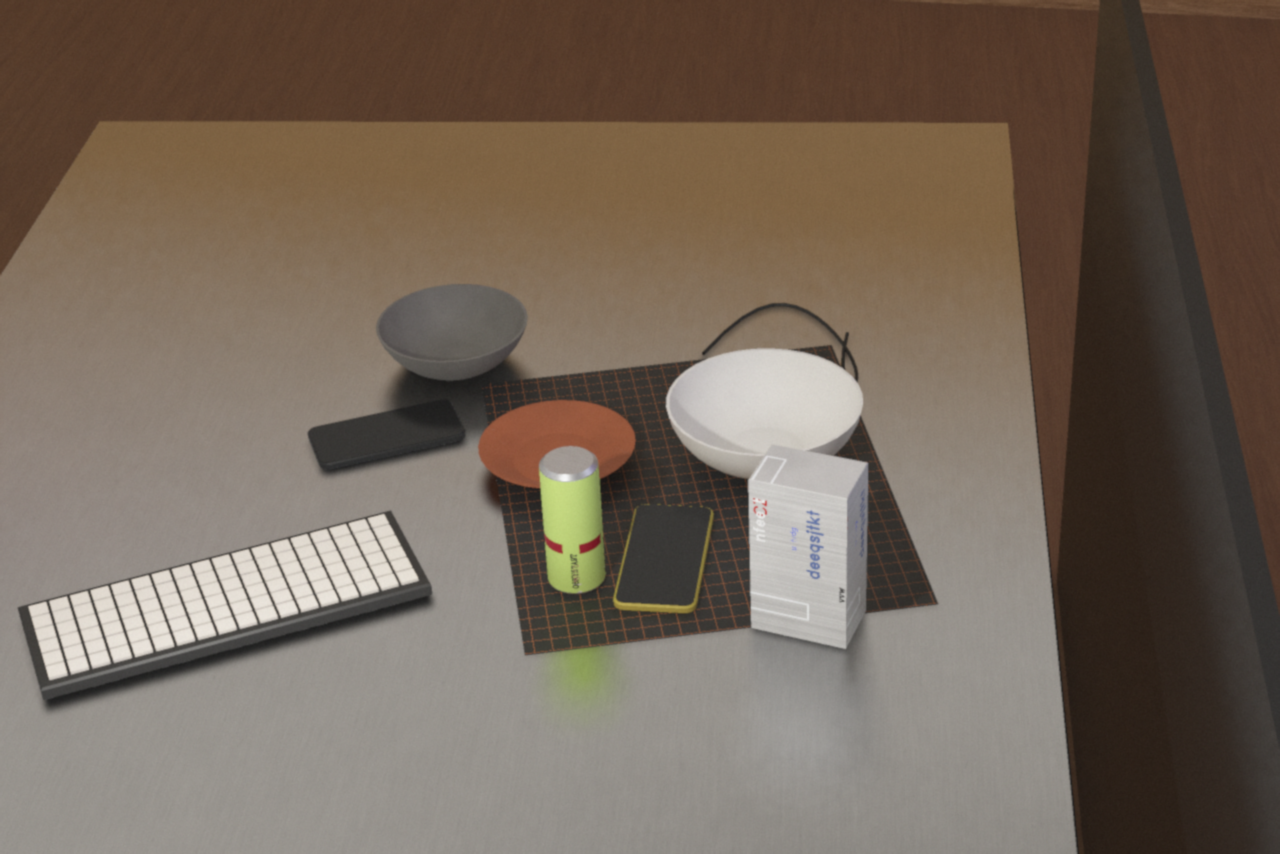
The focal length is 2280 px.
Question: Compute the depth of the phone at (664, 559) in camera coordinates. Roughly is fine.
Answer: 2.1 meters

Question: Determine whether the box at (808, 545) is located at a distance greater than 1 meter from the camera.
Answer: yes

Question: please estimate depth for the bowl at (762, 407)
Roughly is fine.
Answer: 2.3 meters

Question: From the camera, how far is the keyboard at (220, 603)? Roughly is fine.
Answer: 2.1 meters

